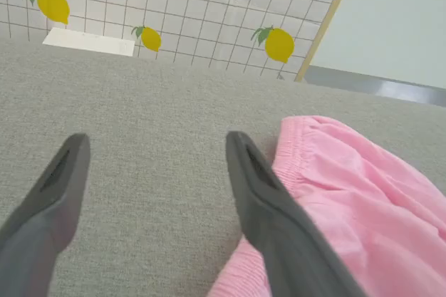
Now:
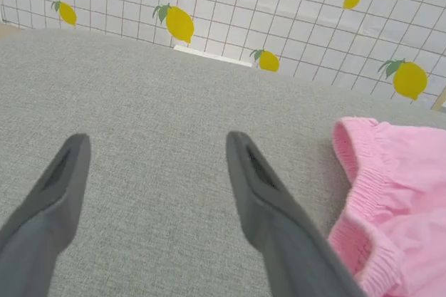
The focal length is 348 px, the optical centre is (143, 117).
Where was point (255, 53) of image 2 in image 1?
[136, 30]
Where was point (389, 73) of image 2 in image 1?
[261, 40]
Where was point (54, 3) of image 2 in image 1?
out of view
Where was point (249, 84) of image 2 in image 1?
[95, 77]
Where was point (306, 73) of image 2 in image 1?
[187, 47]
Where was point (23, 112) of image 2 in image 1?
out of view
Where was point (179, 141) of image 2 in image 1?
out of view
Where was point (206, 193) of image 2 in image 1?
hidden
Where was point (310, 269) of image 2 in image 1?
on the gripper
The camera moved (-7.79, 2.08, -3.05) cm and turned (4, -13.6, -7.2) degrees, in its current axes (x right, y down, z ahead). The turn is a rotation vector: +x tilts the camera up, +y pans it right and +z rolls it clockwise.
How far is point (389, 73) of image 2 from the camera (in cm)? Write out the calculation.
Match in image 1: (261, 40)
Lens distortion: too large to triangulate
Depth ≈ 83.4 cm
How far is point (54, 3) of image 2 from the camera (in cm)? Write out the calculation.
Match in image 1: out of view, so can't triangulate
Depth ≈ 102.0 cm
